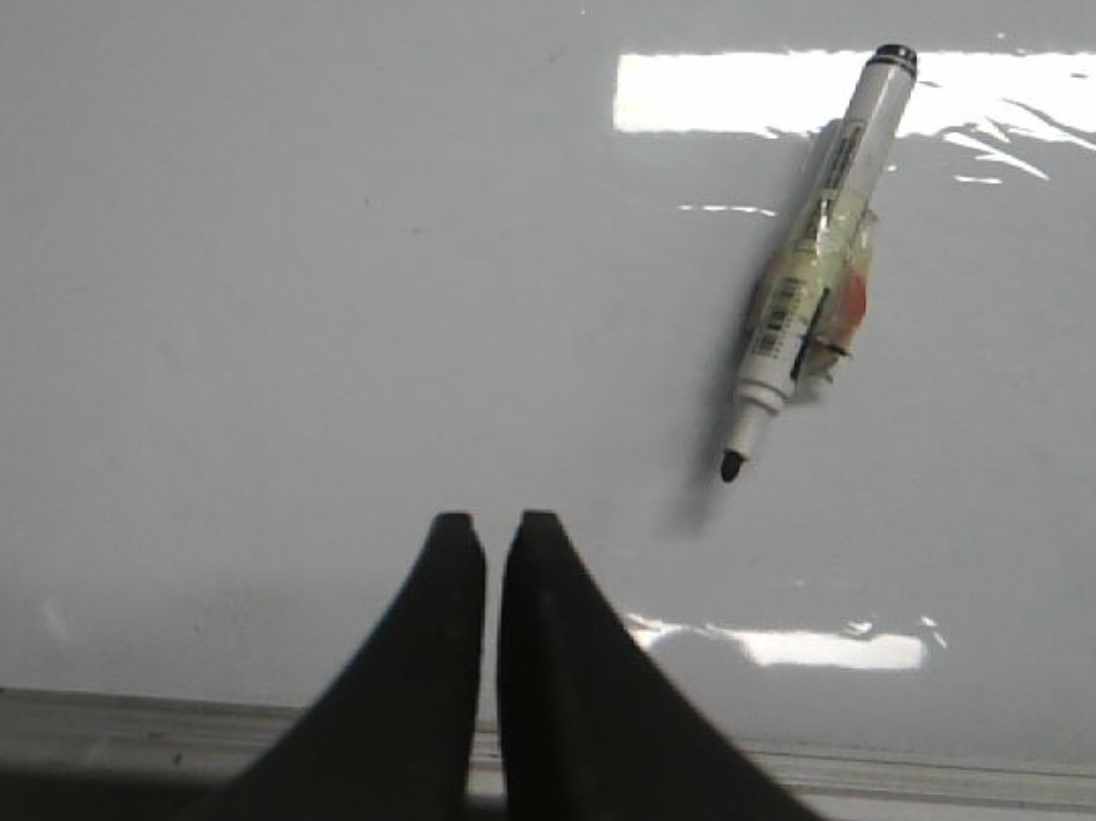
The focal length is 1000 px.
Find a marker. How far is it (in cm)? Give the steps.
Pixel: (807, 310)
Endpoints: (778, 251), (863, 280)
Apparent size = √((863 − 778)² + (280 − 251)²) = 90 px
Physical size ≈ 2.6 cm
Depth = focal length × physical size / apparent size = 1000 × 2.6 / 90 = 28.9 cm
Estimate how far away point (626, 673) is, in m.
0.08
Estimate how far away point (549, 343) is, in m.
0.29
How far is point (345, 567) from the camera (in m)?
0.27
